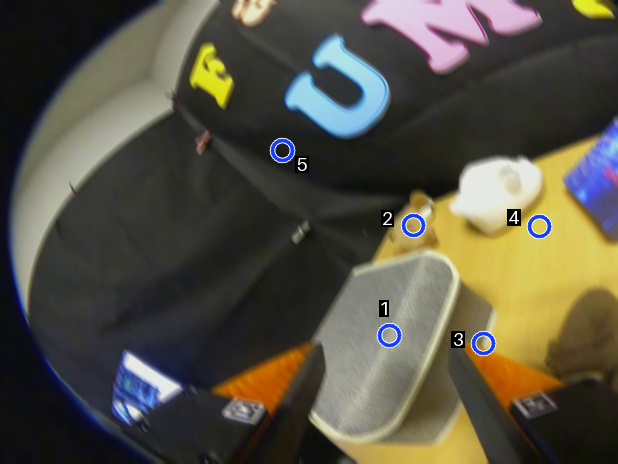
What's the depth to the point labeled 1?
24.5 cm

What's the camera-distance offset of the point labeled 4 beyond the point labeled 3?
5.5 cm

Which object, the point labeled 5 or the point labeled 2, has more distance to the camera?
the point labeled 5

